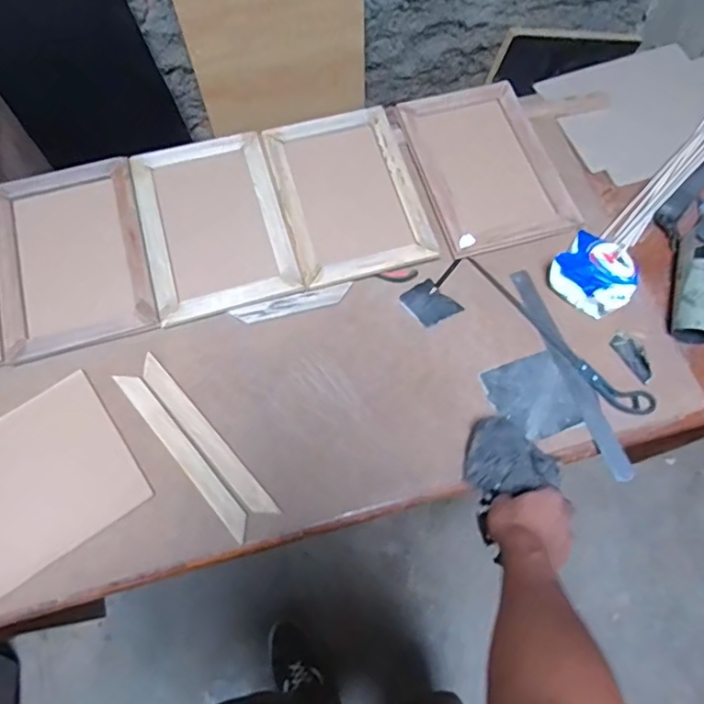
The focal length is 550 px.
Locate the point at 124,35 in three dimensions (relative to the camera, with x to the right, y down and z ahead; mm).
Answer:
(-389, -541, 943)

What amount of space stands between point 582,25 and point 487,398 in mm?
995

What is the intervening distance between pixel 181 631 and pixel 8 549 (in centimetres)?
77.3

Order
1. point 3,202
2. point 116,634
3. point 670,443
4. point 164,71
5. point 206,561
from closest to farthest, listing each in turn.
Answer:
point 206,561 < point 3,202 < point 164,71 < point 670,443 < point 116,634

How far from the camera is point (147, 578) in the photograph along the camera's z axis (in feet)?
2.257

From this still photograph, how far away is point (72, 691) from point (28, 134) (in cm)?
120.7

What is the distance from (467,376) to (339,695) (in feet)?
2.842

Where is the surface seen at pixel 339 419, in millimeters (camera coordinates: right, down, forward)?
(-17, 93, 756)

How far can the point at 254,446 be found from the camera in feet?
2.412

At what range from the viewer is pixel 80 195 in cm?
84.6

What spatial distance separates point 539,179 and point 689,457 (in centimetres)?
103.8

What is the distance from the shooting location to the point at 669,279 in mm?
829

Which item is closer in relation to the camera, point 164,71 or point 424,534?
point 164,71

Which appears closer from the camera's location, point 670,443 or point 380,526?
point 670,443

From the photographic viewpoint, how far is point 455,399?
0.758m

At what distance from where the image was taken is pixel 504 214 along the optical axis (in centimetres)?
85.5

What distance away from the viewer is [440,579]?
1.356 m

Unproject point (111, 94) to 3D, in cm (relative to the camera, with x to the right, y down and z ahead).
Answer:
(-43.7, -46.9, 100.4)

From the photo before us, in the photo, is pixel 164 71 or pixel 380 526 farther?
pixel 380 526

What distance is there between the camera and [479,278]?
82.7cm

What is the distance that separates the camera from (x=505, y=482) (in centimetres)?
67.6

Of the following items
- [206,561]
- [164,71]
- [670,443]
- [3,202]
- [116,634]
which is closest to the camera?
[206,561]

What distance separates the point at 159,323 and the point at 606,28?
121.8 centimetres
